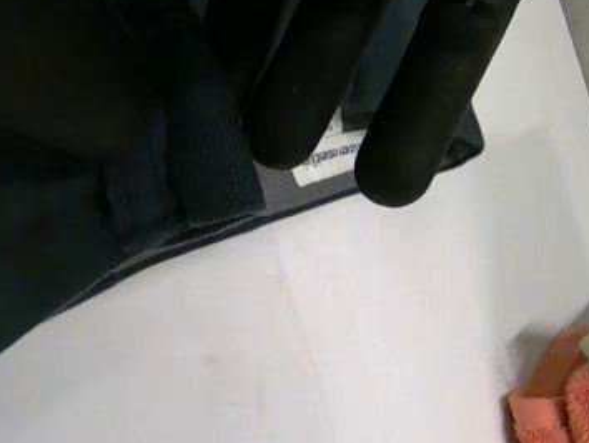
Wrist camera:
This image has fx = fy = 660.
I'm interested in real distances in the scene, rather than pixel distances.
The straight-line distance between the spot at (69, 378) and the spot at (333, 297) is 0.126 m.
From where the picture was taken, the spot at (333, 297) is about 0.272 m away.
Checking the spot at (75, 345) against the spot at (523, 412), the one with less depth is the spot at (75, 345).
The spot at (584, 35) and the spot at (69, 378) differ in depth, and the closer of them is the spot at (69, 378).
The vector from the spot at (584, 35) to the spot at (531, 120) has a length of 0.224 m.
